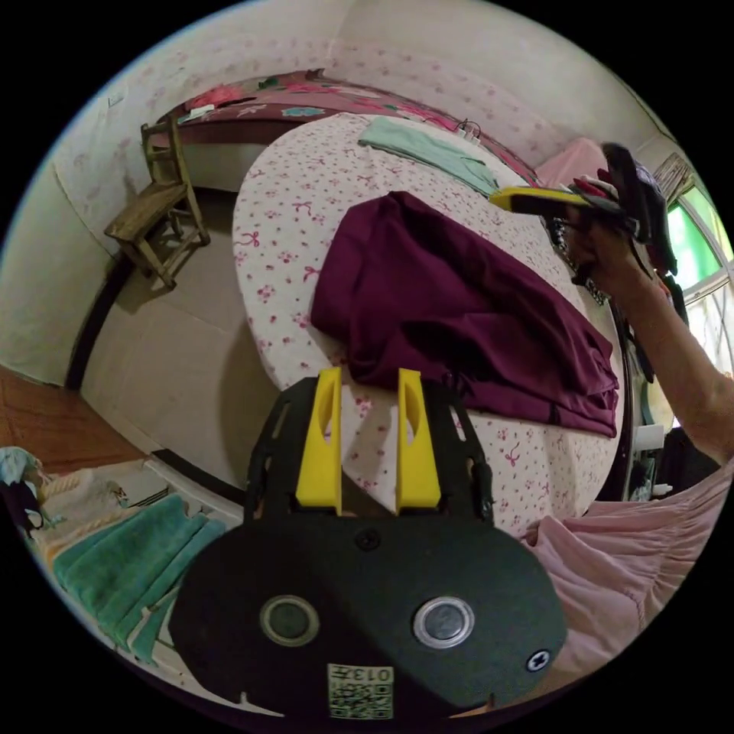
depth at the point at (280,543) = 4 cm.
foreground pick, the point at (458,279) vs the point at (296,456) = The point at (296,456).
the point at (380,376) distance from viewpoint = 17 cm.
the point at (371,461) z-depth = 17 cm.
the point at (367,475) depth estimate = 16 cm.
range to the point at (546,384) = 22 cm.
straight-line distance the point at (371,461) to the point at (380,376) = 7 cm.
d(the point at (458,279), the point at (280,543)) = 26 cm.
